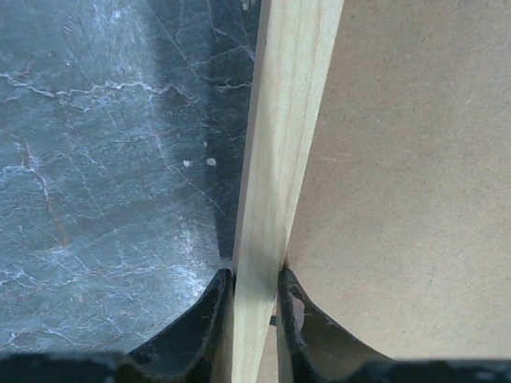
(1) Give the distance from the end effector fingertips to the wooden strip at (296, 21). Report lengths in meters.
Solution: about 0.087 meters
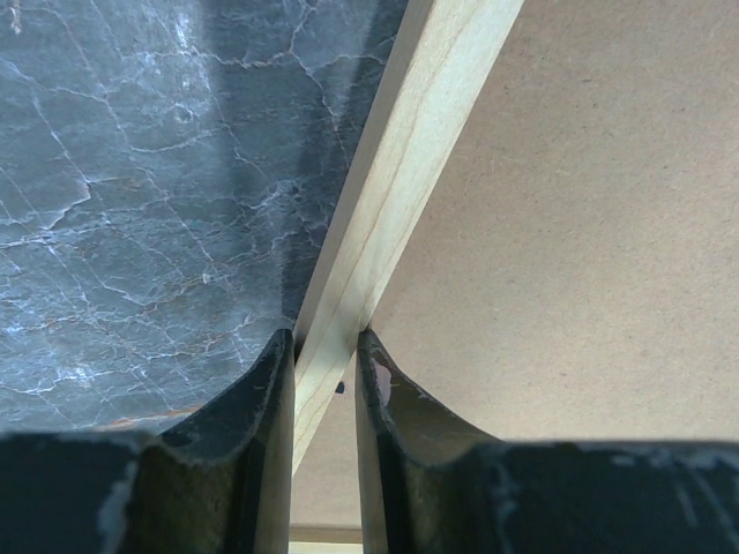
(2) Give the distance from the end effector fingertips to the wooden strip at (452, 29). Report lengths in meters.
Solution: about 0.090 meters
